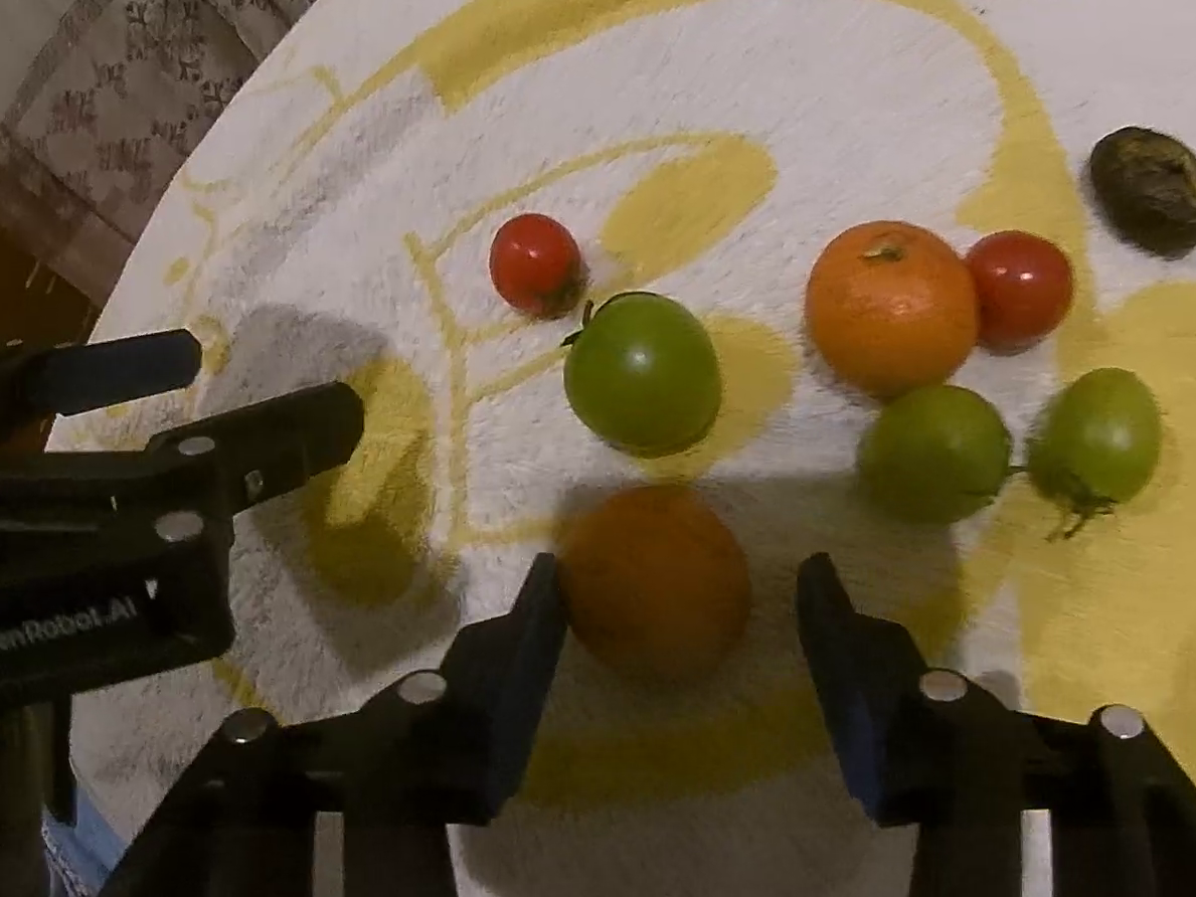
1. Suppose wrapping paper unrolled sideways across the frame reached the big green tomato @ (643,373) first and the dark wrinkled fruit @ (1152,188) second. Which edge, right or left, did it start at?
Left
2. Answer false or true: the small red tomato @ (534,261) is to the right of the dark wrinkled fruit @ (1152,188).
False
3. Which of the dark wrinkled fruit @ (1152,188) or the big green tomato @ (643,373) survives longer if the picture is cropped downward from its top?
The big green tomato
